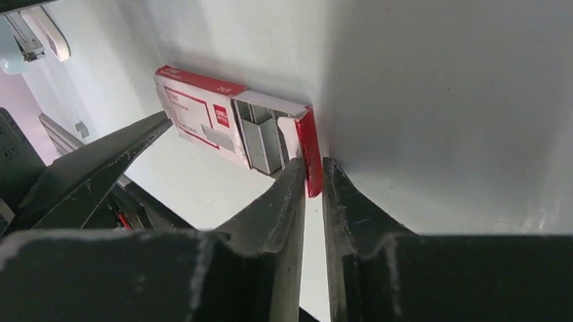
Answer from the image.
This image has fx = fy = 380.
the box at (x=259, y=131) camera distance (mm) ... 152
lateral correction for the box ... left
